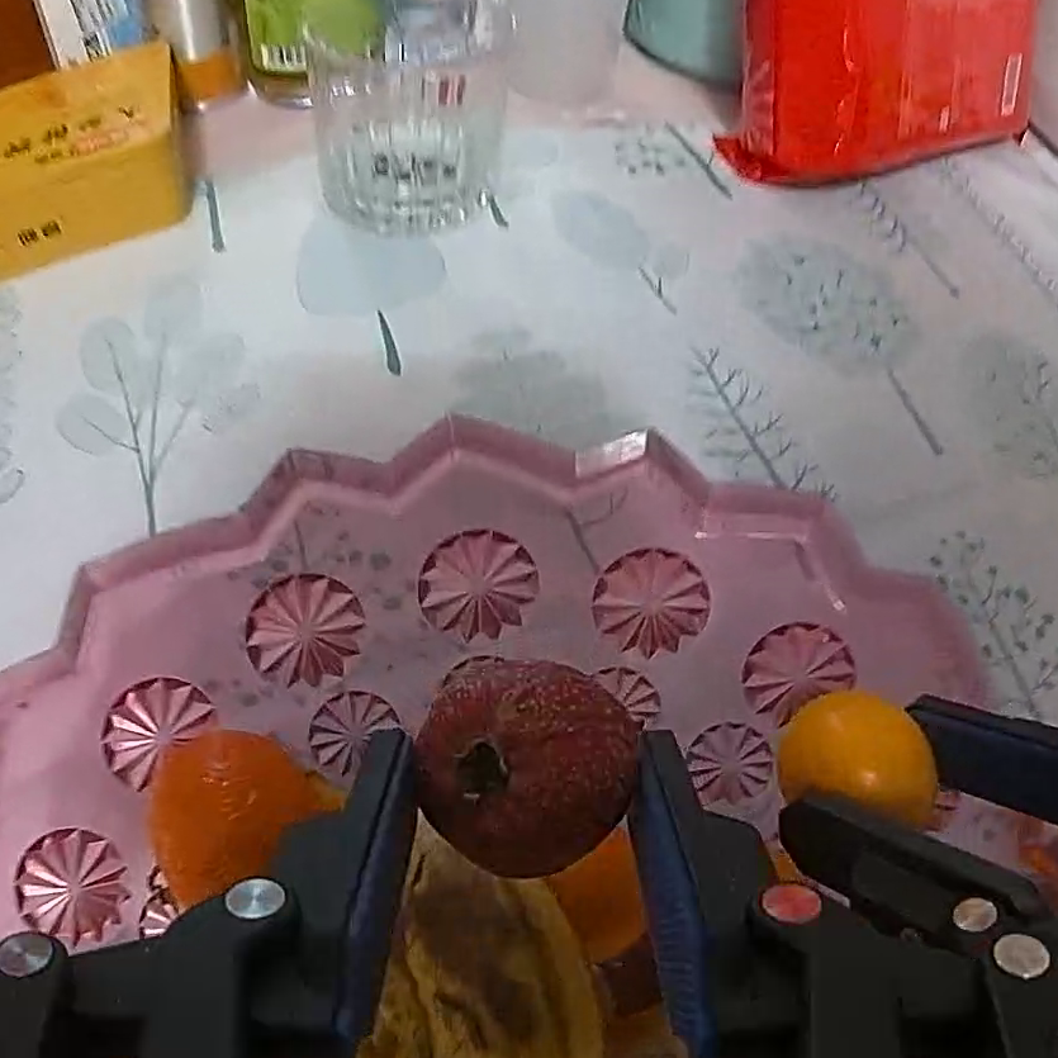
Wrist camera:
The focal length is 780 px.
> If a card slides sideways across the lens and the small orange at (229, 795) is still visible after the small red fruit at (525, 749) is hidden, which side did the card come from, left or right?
right
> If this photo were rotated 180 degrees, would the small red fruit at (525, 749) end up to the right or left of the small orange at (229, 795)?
left
